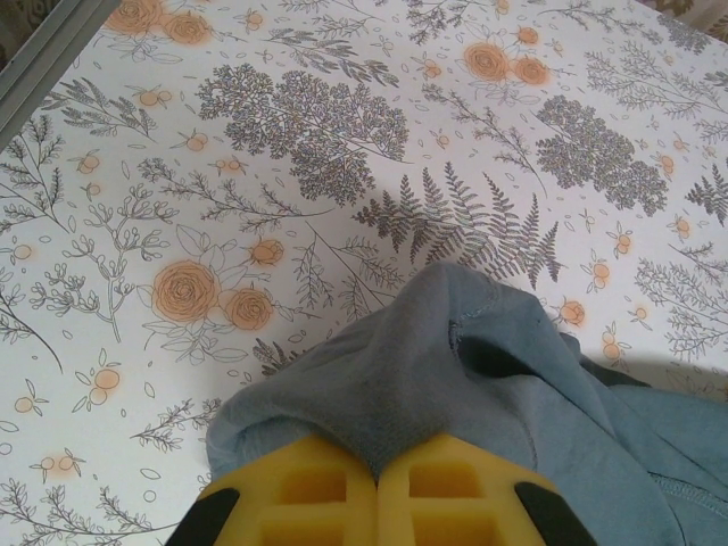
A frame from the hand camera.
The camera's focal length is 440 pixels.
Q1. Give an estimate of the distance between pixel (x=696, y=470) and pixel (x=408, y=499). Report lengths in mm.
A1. 300 millimeters.

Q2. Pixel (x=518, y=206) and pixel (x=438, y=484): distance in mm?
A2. 298 millimeters.

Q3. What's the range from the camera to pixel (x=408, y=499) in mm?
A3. 61 millimeters.

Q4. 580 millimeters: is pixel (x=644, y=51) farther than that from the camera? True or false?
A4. False.

